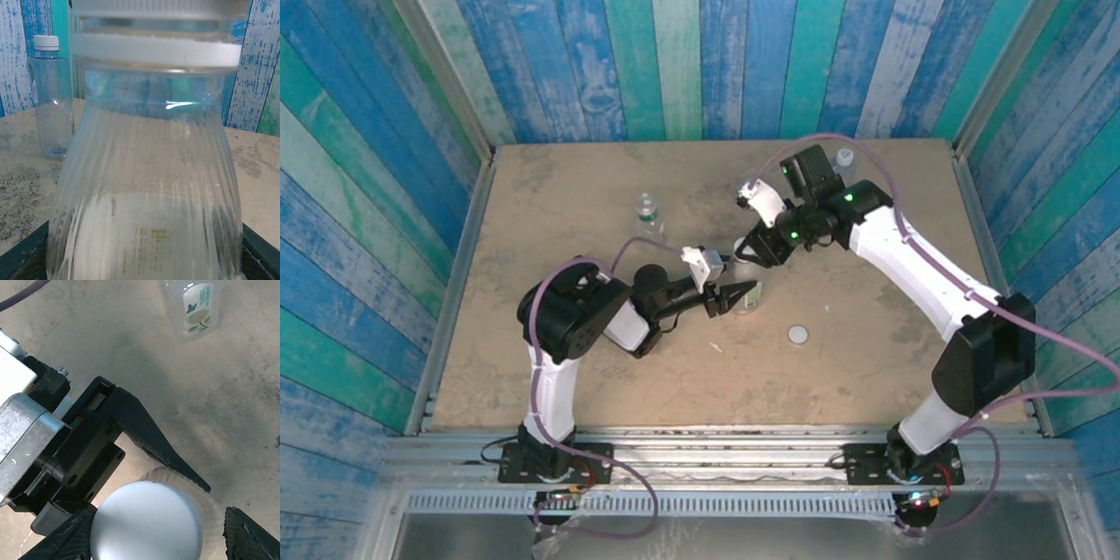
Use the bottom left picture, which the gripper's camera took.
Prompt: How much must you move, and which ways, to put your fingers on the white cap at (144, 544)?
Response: Left by 0.5 cm, down by 0.1 cm, back by 0.9 cm

